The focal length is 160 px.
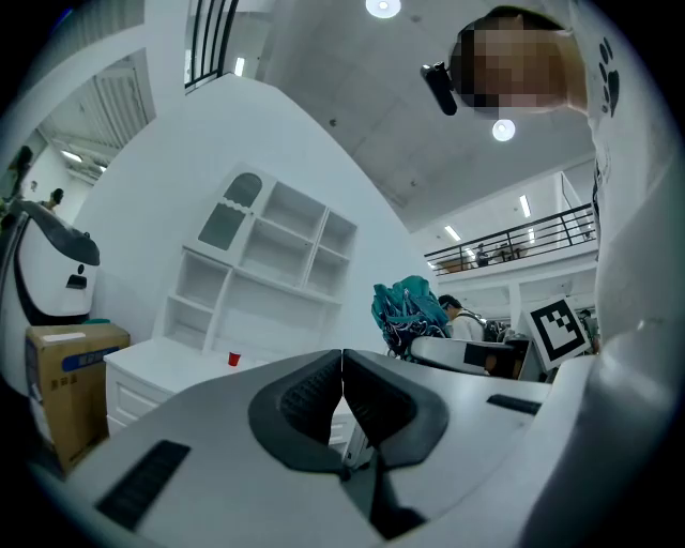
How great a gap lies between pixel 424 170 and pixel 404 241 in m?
4.108

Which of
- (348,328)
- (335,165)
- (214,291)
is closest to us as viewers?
(214,291)

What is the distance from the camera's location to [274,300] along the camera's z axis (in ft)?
3.610

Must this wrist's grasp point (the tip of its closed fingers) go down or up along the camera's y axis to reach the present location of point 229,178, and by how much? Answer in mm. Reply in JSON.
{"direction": "up", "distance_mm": 650}

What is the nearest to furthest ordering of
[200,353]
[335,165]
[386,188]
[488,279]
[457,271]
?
[200,353]
[335,165]
[488,279]
[457,271]
[386,188]

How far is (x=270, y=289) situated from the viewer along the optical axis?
1097 mm

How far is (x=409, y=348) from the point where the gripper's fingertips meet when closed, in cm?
10.4

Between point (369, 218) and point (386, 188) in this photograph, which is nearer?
point (369, 218)

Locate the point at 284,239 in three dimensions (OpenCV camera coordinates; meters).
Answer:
(-0.402, -0.233, 1.086)

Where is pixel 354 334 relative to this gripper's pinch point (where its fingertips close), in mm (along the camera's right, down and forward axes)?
(107, 487, 1240)

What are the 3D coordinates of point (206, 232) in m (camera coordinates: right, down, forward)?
(-0.741, -0.217, 0.721)

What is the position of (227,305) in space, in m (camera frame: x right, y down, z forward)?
(-0.757, 0.221, 0.935)

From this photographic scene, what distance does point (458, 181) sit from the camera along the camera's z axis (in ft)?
13.757

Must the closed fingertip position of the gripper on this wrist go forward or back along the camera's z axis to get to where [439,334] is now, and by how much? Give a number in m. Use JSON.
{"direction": "forward", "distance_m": 0.056}

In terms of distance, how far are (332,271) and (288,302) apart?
0.447m

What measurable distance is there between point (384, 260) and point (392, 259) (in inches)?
5.06

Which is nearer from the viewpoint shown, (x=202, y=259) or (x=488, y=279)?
(x=202, y=259)

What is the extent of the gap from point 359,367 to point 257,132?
1.964 meters

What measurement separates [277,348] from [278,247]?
0.738m

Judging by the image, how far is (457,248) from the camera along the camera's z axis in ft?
13.713

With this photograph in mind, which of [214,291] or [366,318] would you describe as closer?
[214,291]

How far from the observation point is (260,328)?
1.017m

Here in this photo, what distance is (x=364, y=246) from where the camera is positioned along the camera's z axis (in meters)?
1.586

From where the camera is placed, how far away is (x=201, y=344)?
29.42 inches

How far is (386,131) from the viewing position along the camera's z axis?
3.501 metres

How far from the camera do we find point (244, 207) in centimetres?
84.8

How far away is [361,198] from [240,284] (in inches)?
58.03
